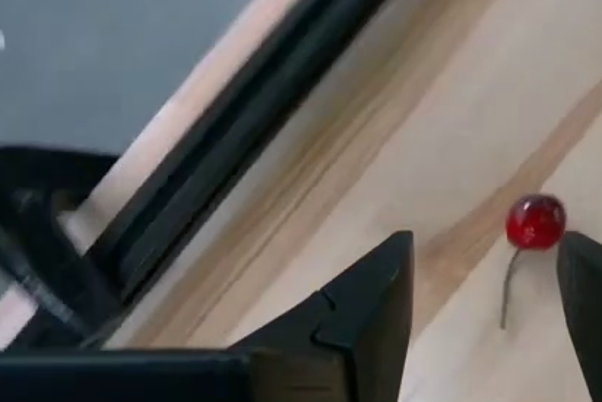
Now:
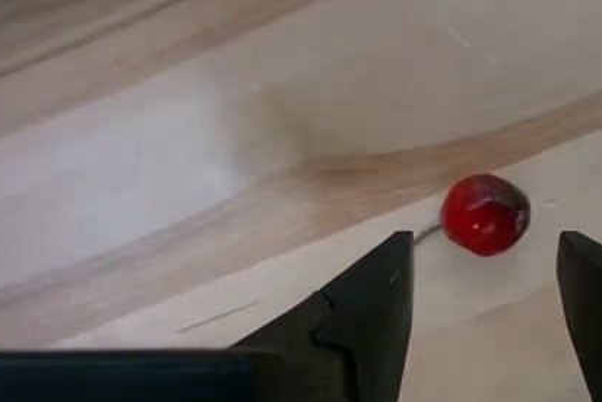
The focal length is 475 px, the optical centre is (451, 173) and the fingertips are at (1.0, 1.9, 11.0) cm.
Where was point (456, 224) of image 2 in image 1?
[515, 234]
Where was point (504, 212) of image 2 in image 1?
[544, 211]
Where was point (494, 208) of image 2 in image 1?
[534, 209]
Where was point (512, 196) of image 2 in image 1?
[545, 199]
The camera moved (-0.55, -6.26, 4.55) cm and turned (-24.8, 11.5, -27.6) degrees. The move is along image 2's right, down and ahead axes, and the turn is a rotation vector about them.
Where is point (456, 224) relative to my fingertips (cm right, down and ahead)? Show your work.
In image 1: (515, 234)
Lens distortion: small
Corrected for the turn = (515, 234) rotated by (24.8, -11.5, 27.6) degrees = (436, 32)
Disparity in y = 32 - 224 = -192 px
Pixels from centre = 32 - 173 = -141 px
Depth = (focal length * move down - pixels from centre * move ahead) / disparity = (475 * (-6.26) - (-141) * 4.55) / (-192) = (-2973.5 - (-641.55)) / (-192) = -2331.95 / (-192) = 12.1 cm
Right of the camera = (x - centre x) * depth / focal length = (456 - 451) * 12.1 / 475 = 0.1 cm
Down from the camera = (y - centre y) * depth / focal length = (224 - 173) * 12.1 / 475 = 1.3 cm
From the fingertips = (right, down, depth) - fingertips = (0.1, 1.3, 12.1) - (1.0, 1.9, 11.0) = (-0.9, -0.6, 1.1) cm
Would closing now pinch that exact spot? maybe
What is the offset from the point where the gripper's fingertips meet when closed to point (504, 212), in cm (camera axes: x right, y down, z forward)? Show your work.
In image 1: (544, 211)
Lens distortion: small
Corrected for the turn = (544, 211) rotated by (24.8, -11.5, 27.6) degrees = (473, 25)
Disparity in y = 25 - 212 = -187 px
Pixels from centre = 25 - 173 = -148 px
Depth = (focal length * move down - pixels from centre * move ahead) / disparity = (475 * (-6.26) - (-148) * 4.55) / (-187) = (-2973.5 - (-673.4)) / (-187) = -2300.1 / (-187) = 12.3 cm
Right of the camera = (x - centre x) * depth / focal length = (504 - 451) * 12.3 / 475 = 1.4 cm
Down from the camera = (y - centre y) * depth / focal length = (212 - 173) * 12.3 / 475 = 1.0 cm
From the fingertips = (right, down, depth) - fingertips = (1.4, 1.0, 12.3) - (1.0, 1.9, 11.0) = (0.4, -0.9, 1.3) cm
Would closing now pinch that exact spot? no
